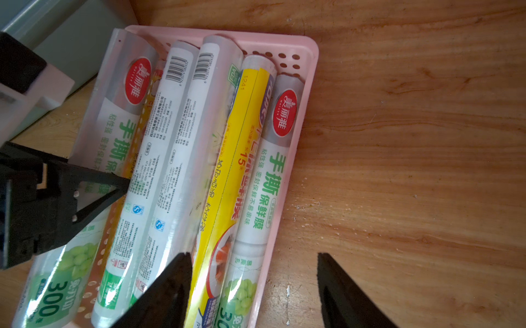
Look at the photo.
Input: To aim at the pink basket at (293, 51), where should the TCP go, across and up or down? Give it in millimeters. No need to be exact. Just the number. Count left and up as positive.
Output: -34, 97
Input: How far does the TCP still need to travel forward to reach the level of the pink basket? Give it in millimeters. No need to be exact. Just the number.
Output: 153
